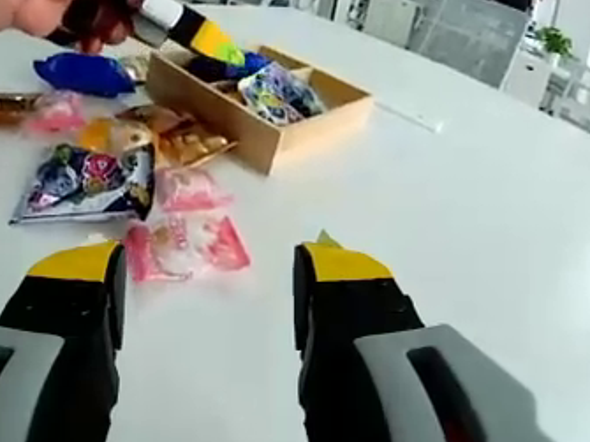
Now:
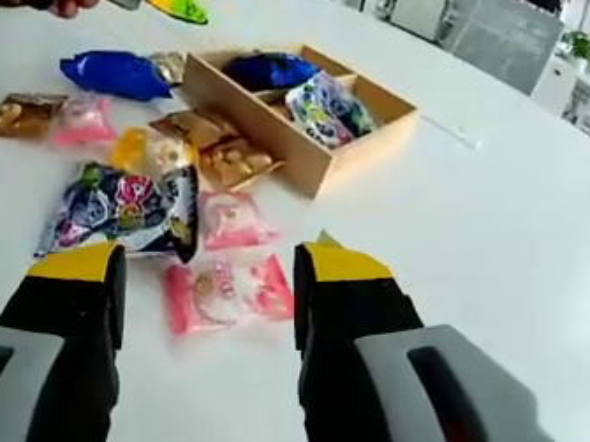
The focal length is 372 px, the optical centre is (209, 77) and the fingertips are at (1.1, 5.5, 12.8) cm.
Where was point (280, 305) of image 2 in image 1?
[231, 254]
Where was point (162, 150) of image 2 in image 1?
[125, 134]
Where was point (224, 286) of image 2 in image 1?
[178, 238]
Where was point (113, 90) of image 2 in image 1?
[82, 88]
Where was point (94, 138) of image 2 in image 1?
[64, 125]
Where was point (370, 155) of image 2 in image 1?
[322, 135]
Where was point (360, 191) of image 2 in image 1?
[314, 169]
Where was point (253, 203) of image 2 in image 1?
[209, 176]
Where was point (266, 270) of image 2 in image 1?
[219, 227]
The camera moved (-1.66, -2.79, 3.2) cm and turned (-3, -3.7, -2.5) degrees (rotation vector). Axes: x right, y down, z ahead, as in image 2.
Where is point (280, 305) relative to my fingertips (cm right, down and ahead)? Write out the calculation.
Same point in image 1: (231, 254)
Lens distortion: too large to triangulate
Estimated depth ~ 16.4 cm
Right of the camera ~ 3.7 cm
Down from the camera ~ 11.9 cm
Offset = (right, down, depth) - fingertips = (3.7, 11.9, 16.4) - (1.1, 5.5, 12.8) = (2.6, 6.4, 3.6) cm
If I closed now, would that point be between the fingertips? no
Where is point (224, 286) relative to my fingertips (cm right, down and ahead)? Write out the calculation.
Same point in image 1: (178, 238)
Lens distortion: too large to triangulate
Estimated depth ~ 17.1 cm
Right of the camera ~ 0.8 cm
Down from the camera ~ 10.9 cm
Offset = (right, down, depth) - fingertips = (0.8, 10.9, 17.1) - (1.1, 5.5, 12.8) = (-0.3, 5.4, 4.3) cm
If I closed now, would that point be between the fingertips? no
